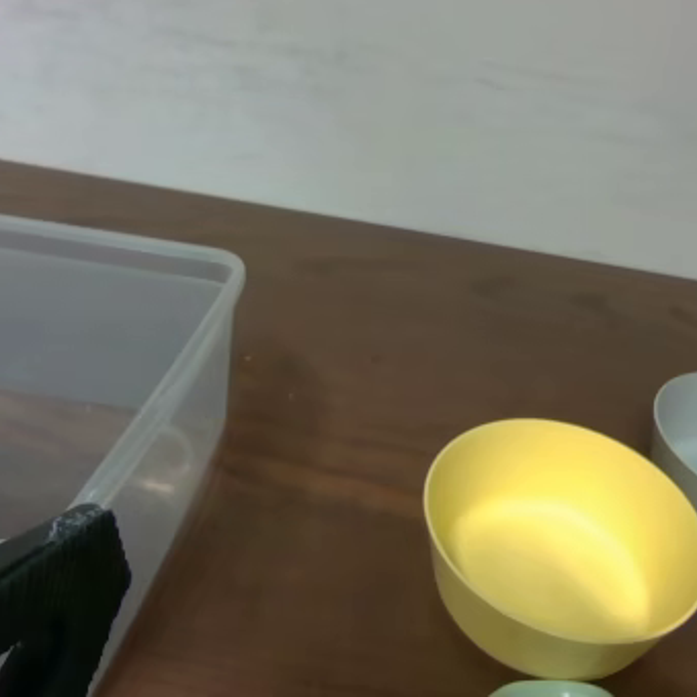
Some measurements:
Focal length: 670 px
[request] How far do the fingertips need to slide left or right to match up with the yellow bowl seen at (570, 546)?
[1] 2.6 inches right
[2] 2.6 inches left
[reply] 1
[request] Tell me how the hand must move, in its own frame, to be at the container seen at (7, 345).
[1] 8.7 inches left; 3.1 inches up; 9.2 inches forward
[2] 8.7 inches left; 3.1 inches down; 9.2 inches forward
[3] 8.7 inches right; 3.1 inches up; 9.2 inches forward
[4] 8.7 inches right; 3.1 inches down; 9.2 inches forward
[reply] 2
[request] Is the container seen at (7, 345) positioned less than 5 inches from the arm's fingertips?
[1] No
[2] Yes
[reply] 1
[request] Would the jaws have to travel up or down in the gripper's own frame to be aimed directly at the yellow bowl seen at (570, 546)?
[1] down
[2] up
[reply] 1
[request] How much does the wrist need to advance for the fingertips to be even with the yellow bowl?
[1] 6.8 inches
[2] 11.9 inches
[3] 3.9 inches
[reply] 1
